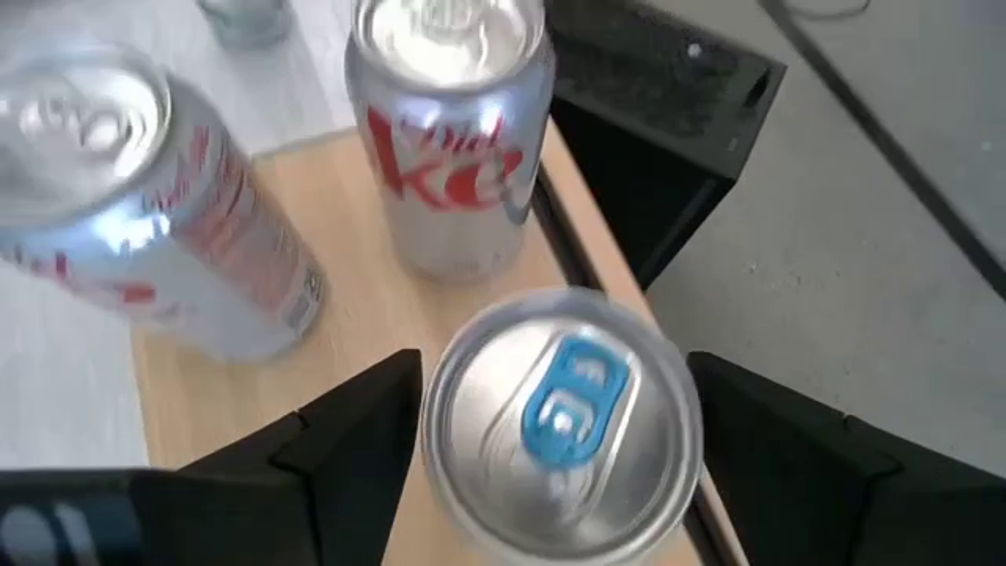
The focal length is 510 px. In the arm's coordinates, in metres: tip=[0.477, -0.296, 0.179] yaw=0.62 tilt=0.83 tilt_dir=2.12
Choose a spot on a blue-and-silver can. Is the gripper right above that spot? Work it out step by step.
Blue-and-silver can: pixel (558, 423)
Where the gripper would land: (559, 372)
Offset right in the picture ≈ -0.003 m
Offset up in the picture ≈ -0.015 m
Picture right, in the arm's axes = (cos(yaw), sin(yaw)) = (cos(0.62), sin(0.62)) = (0.814, 0.581)
Picture up, in the arm's axes = (-sin(yaw), cos(yaw)) = (-0.581, 0.814)
Move = offset right × picture right + offset up × picture up = -0.003 × (0.814, 0.581) + (-0.015) × (-0.581, 0.814) = (0.006, -0.014) m
Target = tip + move = (0.477, -0.296) + (0.006, -0.014) = (0.483, -0.310) m
Length of the move = √(0.006² + (-0.014)²) = 0.015 m
Lined up (within 0.02 m)? 0.015 < 0.02, so yes
